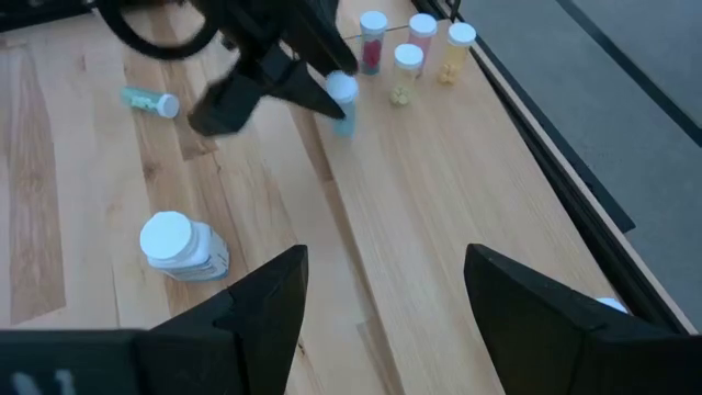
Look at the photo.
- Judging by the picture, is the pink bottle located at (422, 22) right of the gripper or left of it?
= right
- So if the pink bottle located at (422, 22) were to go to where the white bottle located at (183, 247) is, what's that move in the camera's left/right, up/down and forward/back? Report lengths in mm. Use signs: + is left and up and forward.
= [195, -207, -73]
